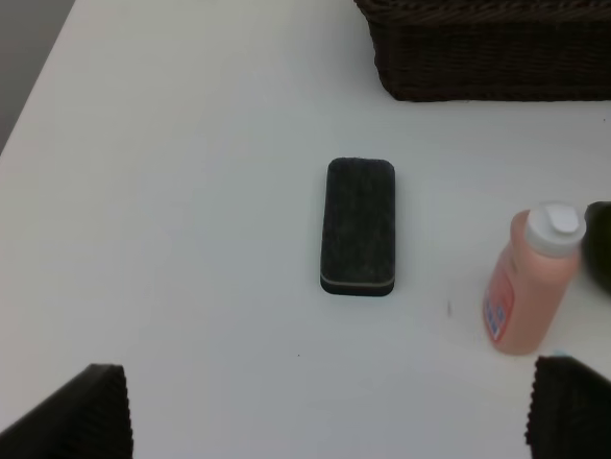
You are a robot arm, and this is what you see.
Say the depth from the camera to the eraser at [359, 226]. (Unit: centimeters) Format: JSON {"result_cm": 37.8}
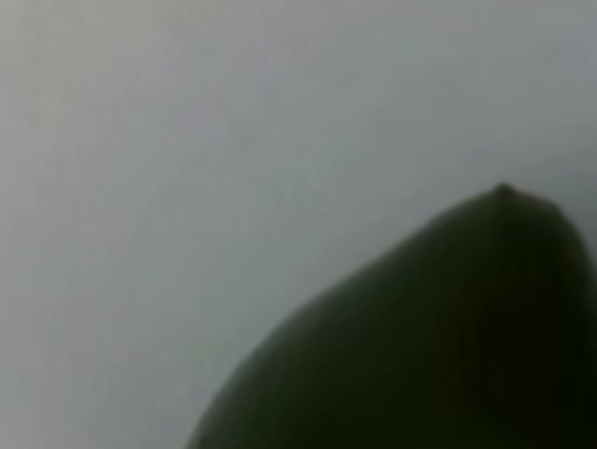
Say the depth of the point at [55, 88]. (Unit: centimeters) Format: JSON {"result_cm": 15.1}
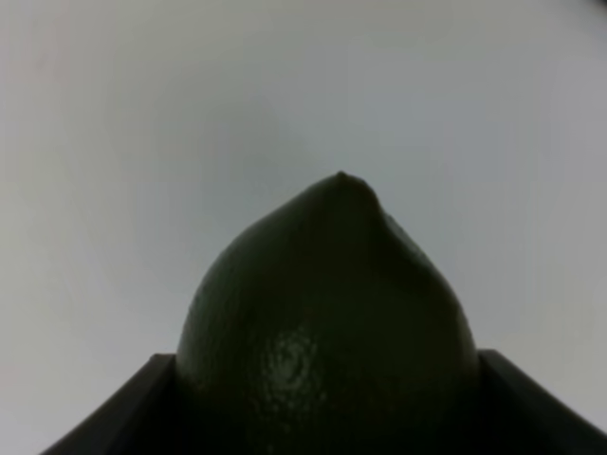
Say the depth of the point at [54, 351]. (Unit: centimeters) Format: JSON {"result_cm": 20.3}
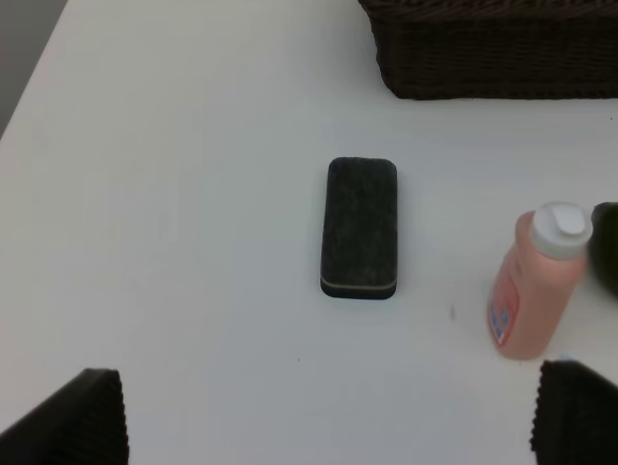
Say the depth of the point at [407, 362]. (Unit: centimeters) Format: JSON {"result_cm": 34.2}
